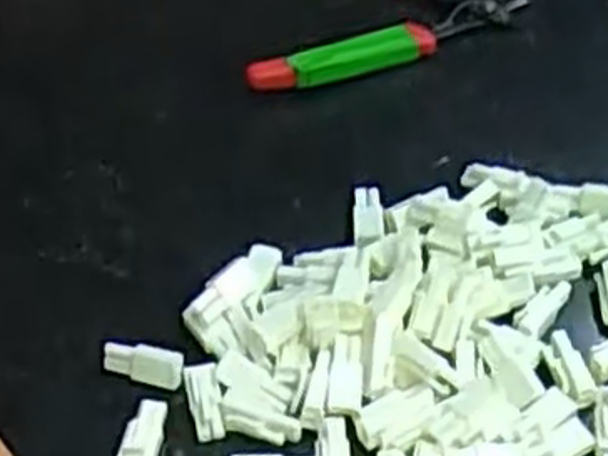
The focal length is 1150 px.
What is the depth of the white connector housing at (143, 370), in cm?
36.5
